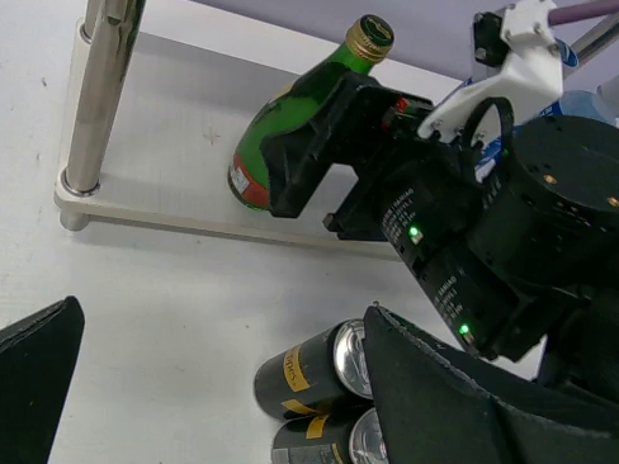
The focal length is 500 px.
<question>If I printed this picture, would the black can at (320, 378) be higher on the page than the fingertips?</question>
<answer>No.</answer>
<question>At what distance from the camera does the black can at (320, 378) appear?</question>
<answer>It's about 33.7 cm away.</answer>
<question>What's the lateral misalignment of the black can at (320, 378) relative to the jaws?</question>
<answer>5.9 cm right or so.</answer>
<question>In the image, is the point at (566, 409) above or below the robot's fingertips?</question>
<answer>In the image, the point at (566, 409) is below the robot's fingertips.</answer>
